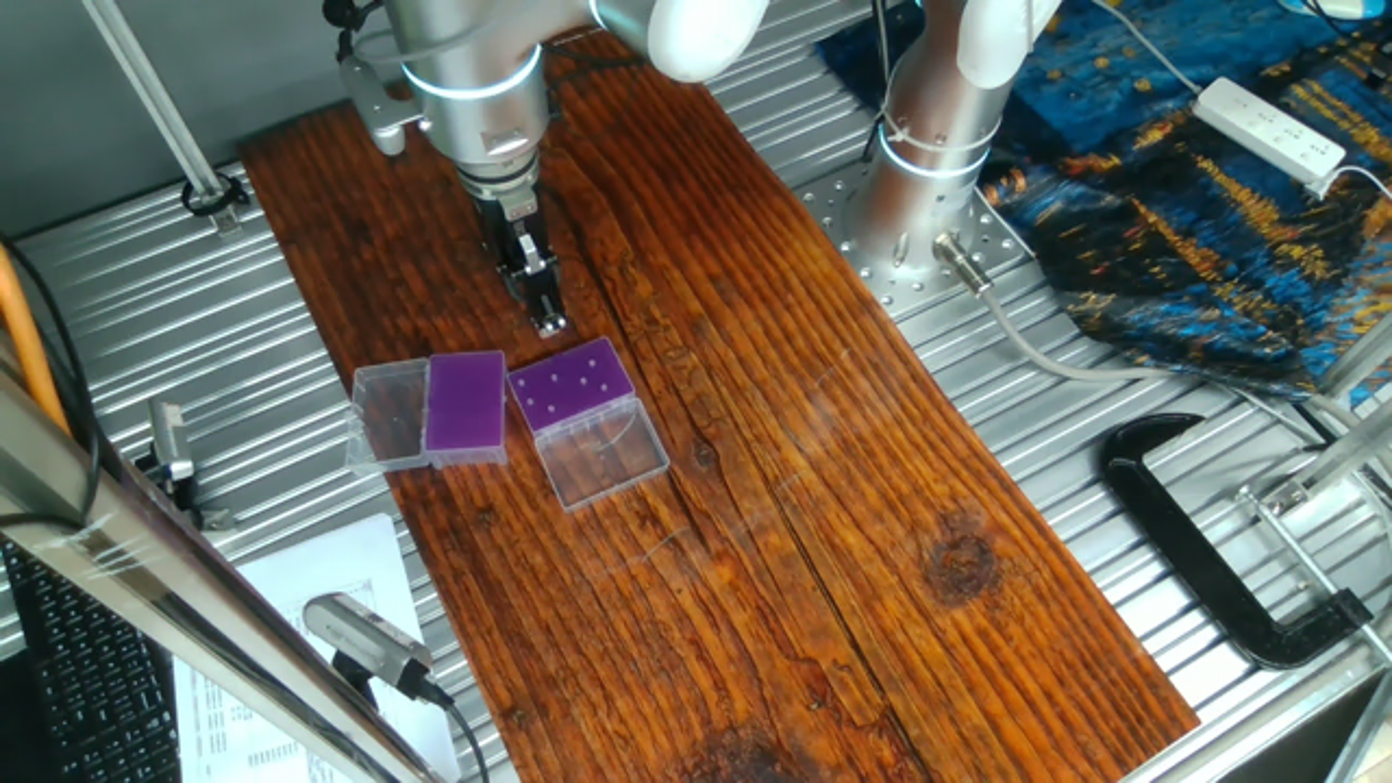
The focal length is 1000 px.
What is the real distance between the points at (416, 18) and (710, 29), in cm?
19.2
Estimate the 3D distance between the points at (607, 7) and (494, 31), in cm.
7.8
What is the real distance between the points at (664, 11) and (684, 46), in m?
0.025
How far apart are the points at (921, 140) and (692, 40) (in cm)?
48.8
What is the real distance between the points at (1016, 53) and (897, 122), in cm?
14.8
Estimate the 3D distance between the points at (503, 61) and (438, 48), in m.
0.046
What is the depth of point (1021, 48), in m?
0.978
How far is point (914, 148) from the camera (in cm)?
109.0
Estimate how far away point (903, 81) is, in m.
1.049
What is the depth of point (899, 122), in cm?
108.2
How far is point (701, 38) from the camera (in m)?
0.657
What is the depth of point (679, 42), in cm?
65.2
